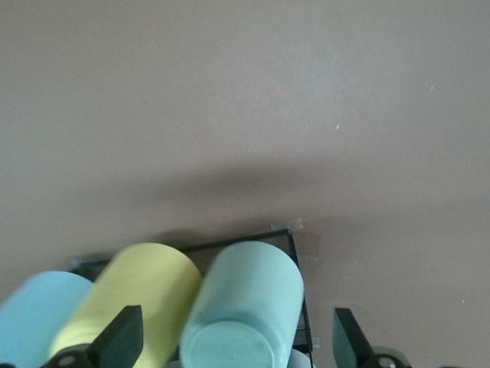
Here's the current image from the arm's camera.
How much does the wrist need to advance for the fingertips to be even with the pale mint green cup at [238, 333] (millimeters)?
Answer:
9 mm
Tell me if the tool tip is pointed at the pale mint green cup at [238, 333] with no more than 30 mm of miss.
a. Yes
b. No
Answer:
a
